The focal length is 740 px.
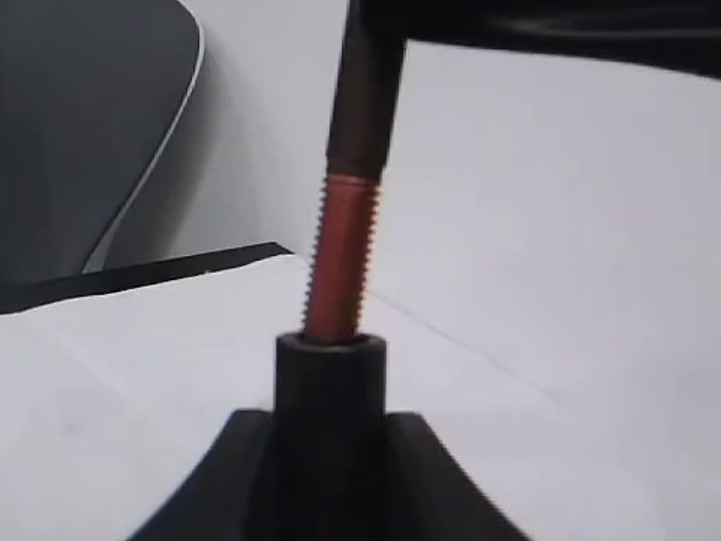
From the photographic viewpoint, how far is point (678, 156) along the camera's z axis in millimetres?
695

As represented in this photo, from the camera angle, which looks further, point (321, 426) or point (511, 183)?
point (511, 183)

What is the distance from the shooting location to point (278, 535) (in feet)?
0.36

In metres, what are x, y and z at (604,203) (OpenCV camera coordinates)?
(0.236, -0.066, 0.736)

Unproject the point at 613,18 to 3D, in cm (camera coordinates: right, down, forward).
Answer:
(3.2, -3.2, 9.6)

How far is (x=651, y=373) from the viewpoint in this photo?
2.422 ft

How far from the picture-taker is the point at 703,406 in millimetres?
718

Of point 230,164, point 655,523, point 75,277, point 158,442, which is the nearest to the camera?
point 158,442

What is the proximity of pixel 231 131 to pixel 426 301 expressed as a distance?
351mm

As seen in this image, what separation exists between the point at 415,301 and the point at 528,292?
0.441ft

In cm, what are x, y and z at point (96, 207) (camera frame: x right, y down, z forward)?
(-34.2, -8.2, 94.4)

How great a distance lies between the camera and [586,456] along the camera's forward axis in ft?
2.25

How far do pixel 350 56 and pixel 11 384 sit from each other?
0.51 meters

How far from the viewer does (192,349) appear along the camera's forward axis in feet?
2.15

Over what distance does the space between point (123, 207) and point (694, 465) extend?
70.1 cm

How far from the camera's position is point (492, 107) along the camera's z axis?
0.78 m

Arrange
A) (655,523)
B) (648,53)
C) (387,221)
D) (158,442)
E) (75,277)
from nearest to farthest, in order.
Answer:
1. (648,53)
2. (158,442)
3. (655,523)
4. (75,277)
5. (387,221)

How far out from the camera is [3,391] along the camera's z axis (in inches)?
20.67

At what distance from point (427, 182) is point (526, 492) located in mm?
362

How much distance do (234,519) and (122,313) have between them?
626 millimetres

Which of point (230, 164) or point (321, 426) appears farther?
point (230, 164)

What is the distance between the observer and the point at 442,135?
2.663 feet
